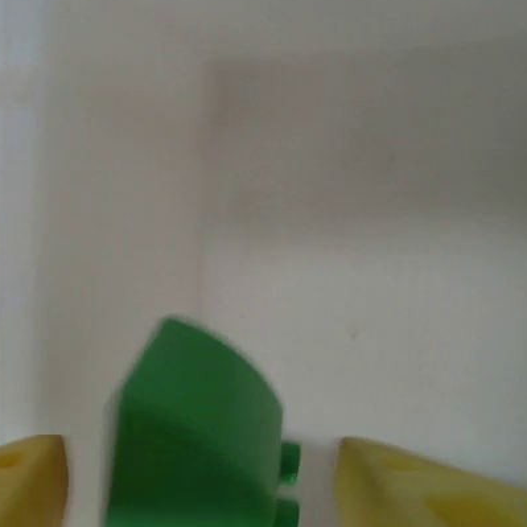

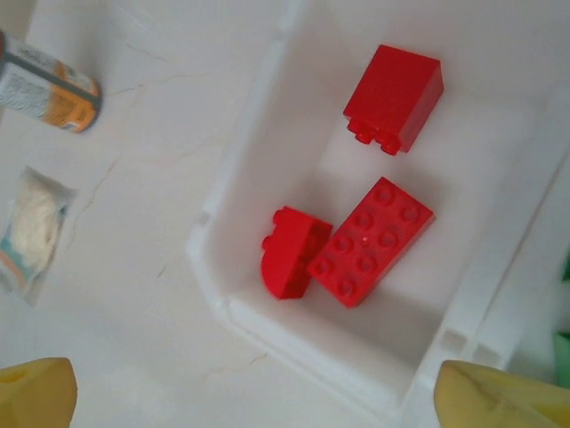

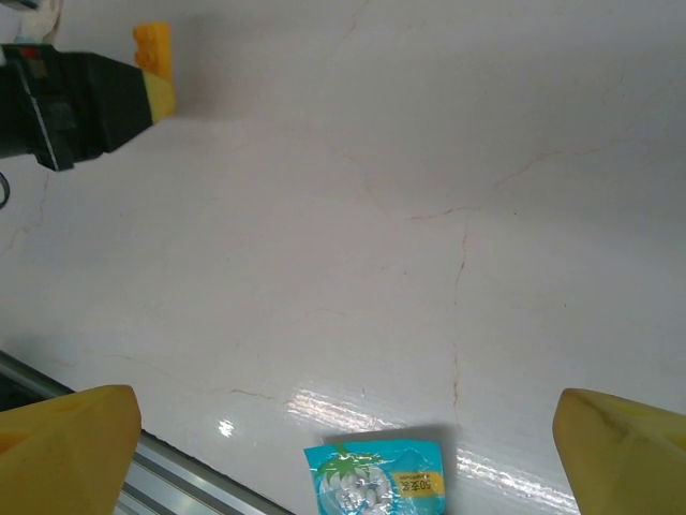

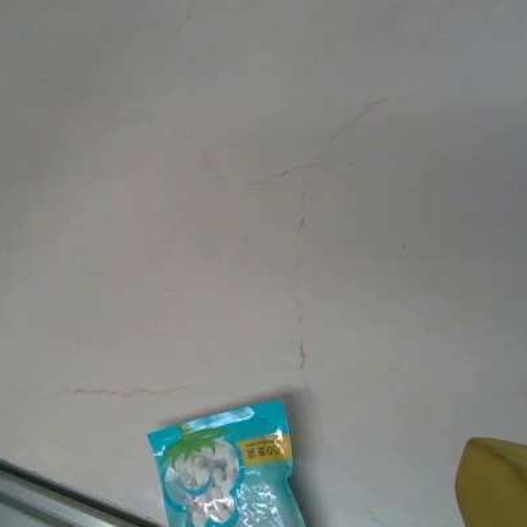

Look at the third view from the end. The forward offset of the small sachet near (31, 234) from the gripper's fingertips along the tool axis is 260mm.
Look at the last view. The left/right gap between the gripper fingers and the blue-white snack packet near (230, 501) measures 17mm right.
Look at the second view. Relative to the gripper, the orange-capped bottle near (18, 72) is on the left.
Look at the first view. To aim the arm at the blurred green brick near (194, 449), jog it 1mm left and 12mm up.
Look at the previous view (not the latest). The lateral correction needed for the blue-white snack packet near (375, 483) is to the right.
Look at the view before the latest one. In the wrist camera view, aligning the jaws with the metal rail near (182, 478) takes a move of 134mm left and 245mm down.
